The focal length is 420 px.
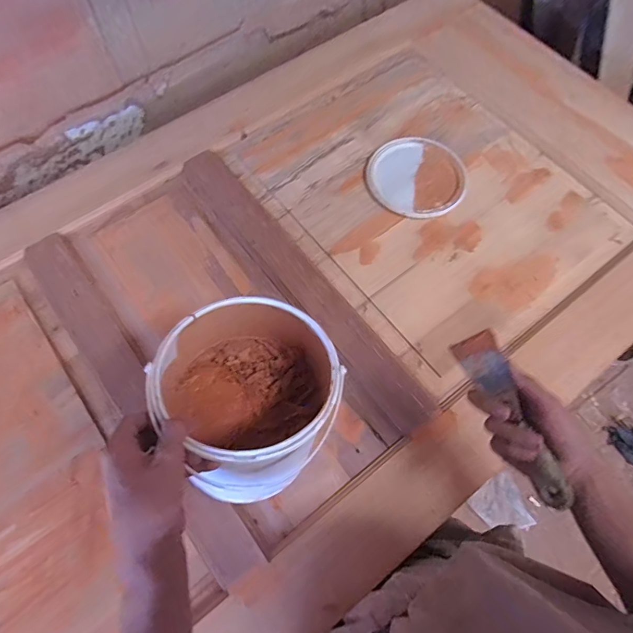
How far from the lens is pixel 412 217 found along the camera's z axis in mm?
733

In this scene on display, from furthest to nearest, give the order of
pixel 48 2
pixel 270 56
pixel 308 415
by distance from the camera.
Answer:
pixel 270 56 → pixel 48 2 → pixel 308 415

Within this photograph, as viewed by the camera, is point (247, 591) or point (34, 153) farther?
point (34, 153)

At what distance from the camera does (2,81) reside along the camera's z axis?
0.738 m

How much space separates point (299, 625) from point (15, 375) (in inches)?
20.40

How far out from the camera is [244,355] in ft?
1.689

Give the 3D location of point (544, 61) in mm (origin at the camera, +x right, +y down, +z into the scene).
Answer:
(479, -536, 906)

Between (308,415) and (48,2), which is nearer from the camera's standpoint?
(308,415)

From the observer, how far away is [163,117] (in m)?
0.971

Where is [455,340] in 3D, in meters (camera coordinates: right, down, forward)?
(0.218, 0.038, 0.663)

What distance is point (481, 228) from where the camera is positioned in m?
0.733

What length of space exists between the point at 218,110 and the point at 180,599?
3.191ft

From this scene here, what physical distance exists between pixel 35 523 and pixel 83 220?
48.8 cm

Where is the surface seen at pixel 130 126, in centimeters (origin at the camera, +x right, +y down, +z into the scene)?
(-41.6, -42.2, 92.8)

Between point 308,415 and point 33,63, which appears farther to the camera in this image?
point 33,63

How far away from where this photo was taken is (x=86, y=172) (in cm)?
90.5

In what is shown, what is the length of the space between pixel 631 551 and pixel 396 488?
25.2 centimetres

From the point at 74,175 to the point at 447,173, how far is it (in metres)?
0.784

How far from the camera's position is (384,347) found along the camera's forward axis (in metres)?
0.639

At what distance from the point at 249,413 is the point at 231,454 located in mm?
117

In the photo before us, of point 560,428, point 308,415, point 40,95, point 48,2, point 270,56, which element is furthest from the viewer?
point 270,56

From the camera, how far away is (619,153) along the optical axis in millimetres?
822

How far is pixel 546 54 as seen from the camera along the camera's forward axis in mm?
918
